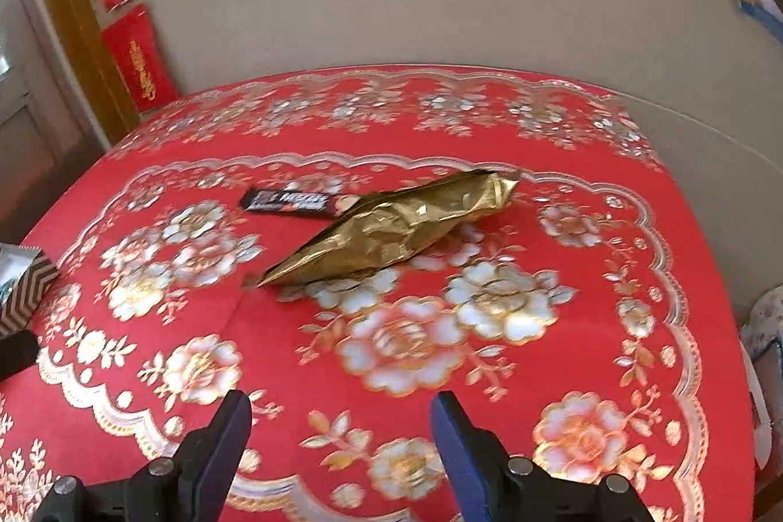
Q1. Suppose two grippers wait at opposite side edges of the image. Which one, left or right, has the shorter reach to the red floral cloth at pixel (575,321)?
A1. right

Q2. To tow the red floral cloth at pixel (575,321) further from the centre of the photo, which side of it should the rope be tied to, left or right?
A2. right

